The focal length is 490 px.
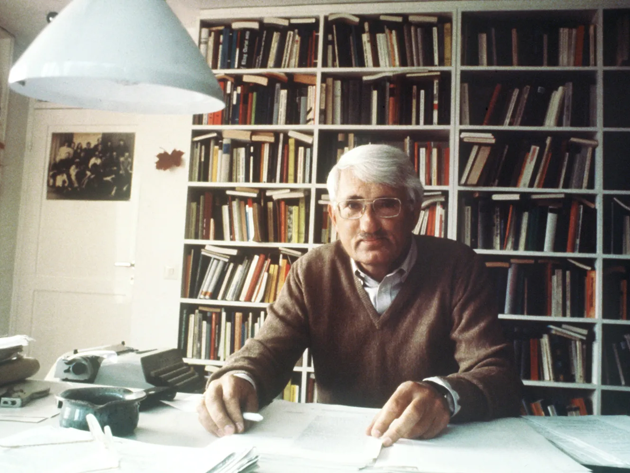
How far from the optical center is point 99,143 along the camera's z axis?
12.1 ft

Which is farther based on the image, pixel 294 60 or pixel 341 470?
pixel 294 60

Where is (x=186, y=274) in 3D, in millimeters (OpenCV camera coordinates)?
(-773, 226, 2953)

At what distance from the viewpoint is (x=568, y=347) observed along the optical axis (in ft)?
8.55

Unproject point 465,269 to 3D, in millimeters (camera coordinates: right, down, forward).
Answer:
(437, 95, 1418)

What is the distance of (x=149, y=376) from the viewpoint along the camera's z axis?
1.15 m

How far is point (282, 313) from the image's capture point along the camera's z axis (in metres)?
1.42

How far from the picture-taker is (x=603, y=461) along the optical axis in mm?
768

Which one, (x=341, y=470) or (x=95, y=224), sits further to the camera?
(x=95, y=224)

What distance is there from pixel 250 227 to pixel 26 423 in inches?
79.4

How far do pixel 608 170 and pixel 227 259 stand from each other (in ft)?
7.14

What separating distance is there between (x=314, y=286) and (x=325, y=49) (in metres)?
1.87

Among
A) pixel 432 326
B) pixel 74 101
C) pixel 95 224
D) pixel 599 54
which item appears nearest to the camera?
pixel 74 101

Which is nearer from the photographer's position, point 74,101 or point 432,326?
point 74,101

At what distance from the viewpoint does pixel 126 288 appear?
3584 mm

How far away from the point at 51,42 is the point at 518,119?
8.04 ft

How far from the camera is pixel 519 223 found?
2.67 metres

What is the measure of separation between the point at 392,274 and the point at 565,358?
1.70 metres

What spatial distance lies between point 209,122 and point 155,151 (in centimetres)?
68

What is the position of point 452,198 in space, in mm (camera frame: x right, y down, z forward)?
(747, -207, 2667)

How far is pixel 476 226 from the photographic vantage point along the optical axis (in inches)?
106

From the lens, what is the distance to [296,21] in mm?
2924

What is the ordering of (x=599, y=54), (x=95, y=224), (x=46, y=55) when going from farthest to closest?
(x=95, y=224), (x=599, y=54), (x=46, y=55)
